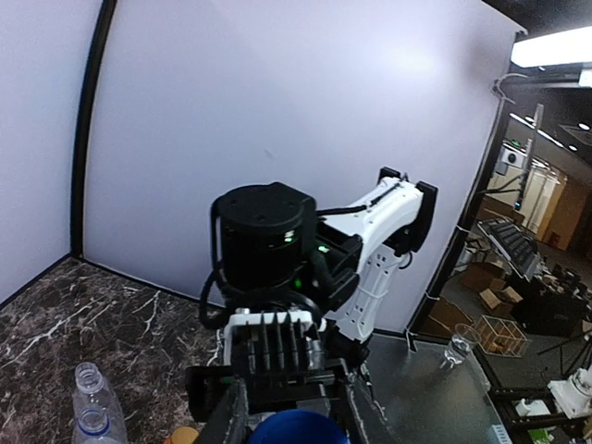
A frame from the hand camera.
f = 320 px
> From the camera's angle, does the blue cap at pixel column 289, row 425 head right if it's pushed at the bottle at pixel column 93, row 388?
no
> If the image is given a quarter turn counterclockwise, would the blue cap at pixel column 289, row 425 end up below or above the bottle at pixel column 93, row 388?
above
